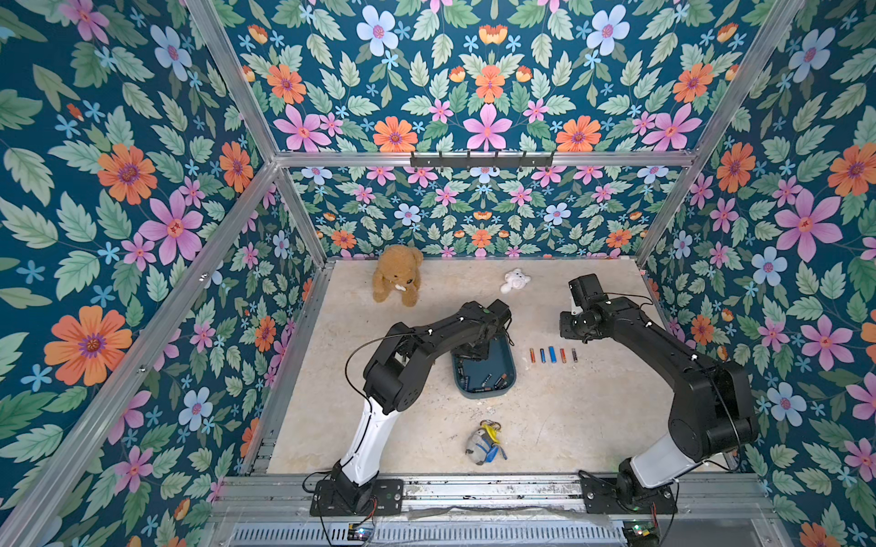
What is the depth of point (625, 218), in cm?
113.7
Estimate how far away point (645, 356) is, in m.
0.568
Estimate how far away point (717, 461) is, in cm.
80.4
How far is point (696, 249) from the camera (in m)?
0.986
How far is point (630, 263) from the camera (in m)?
1.237
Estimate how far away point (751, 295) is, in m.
0.803
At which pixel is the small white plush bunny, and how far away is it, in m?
(514, 279), 1.127 m
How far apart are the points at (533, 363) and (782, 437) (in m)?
0.559
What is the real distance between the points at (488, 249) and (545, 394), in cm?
56.1
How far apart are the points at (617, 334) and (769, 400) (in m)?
0.461
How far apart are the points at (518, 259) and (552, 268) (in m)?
0.127
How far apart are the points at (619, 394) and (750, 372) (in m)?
0.300
